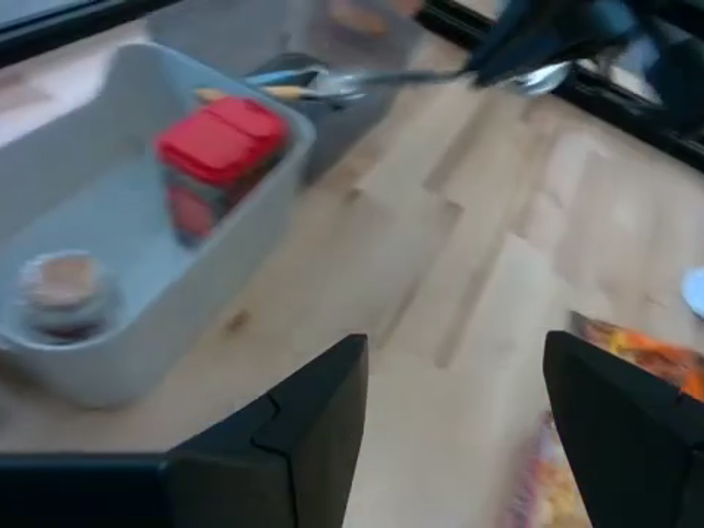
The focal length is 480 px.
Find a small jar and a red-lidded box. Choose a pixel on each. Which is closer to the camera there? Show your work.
Small jar: at (66, 288), depth ≈ 20.7 cm
Red-lidded box: at (220, 148), depth ≈ 25.7 cm
Compare the depths: 20.7 < 25.7
Closer: small jar
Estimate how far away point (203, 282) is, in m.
0.241
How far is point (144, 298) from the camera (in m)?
0.280
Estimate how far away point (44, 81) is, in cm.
36.4
